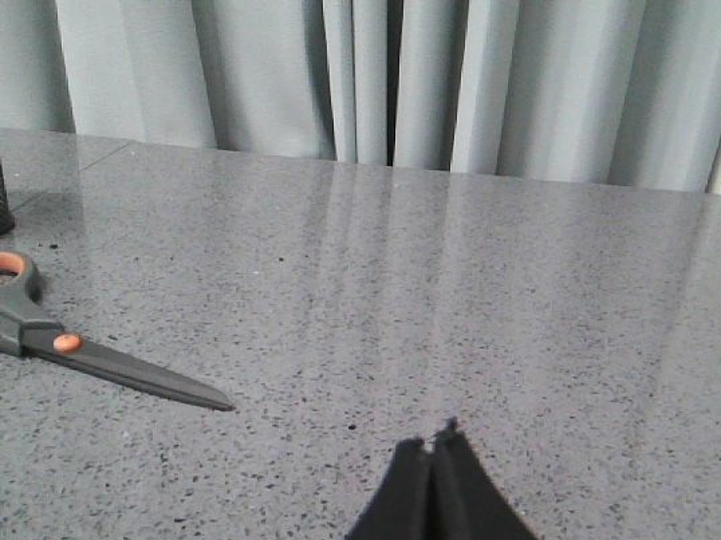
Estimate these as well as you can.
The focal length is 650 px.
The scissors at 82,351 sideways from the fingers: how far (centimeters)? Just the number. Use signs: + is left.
14.6
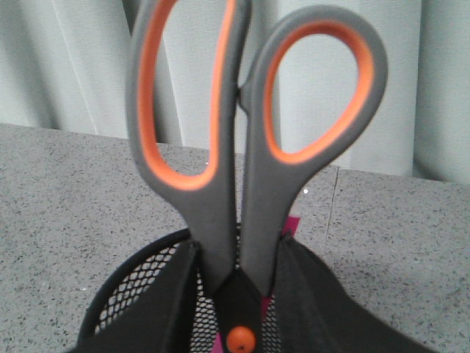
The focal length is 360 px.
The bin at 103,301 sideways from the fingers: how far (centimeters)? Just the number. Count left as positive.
4.6
